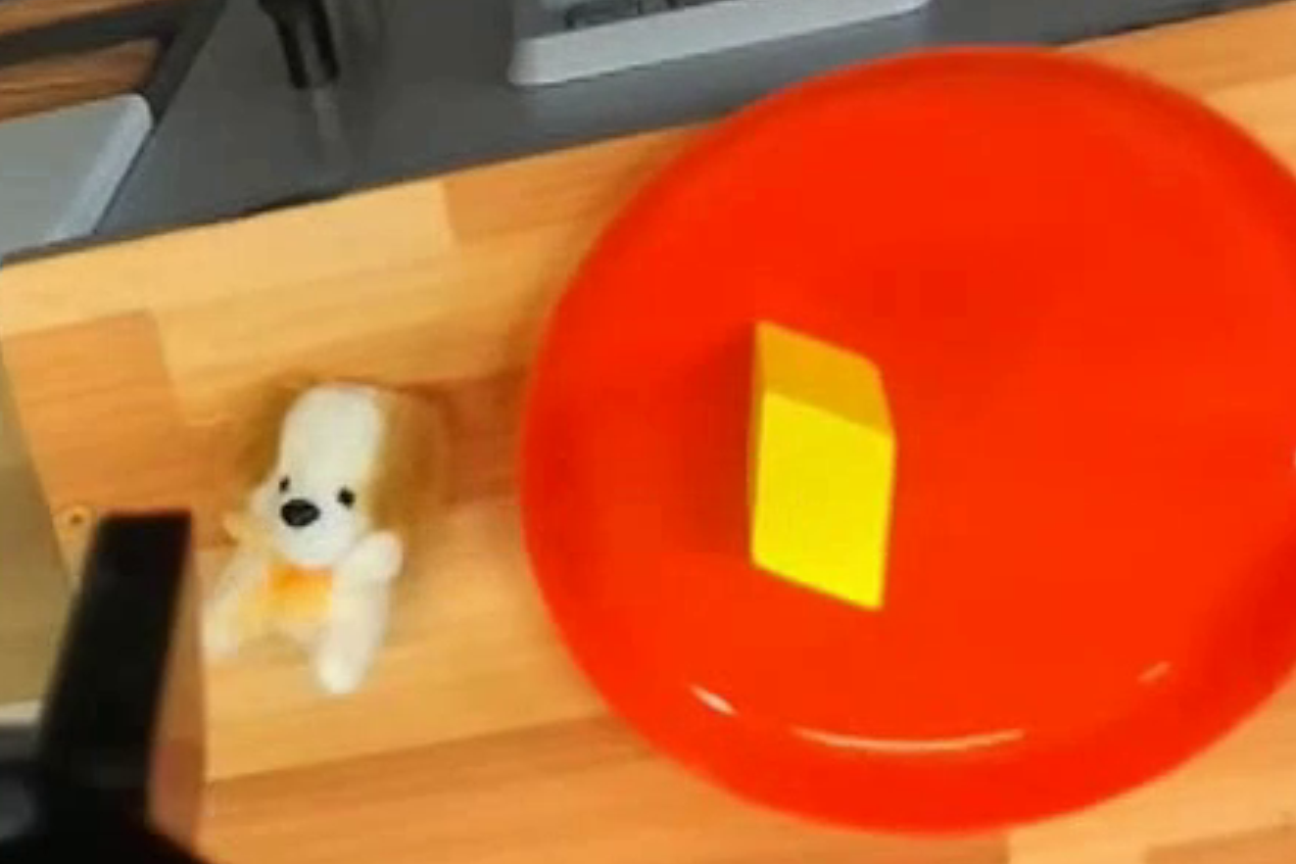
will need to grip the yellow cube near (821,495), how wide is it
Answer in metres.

Around 0.028 m, I'd say.

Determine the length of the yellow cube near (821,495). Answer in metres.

It's about 0.053 m long.

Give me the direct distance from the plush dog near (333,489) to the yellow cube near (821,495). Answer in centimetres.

~10.2 cm

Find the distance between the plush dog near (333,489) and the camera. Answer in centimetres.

Depth: 45.8 cm.

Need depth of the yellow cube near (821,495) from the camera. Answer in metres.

Somewhere near 0.432 m.

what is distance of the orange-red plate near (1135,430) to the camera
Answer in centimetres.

It's 46.6 cm away.

